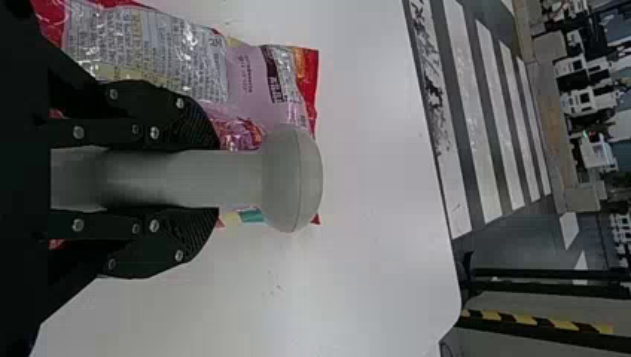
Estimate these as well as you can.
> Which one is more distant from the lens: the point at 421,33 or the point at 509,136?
The point at 509,136.
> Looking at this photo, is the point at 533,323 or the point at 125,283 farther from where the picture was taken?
The point at 533,323.
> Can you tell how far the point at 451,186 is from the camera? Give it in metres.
2.47 m.
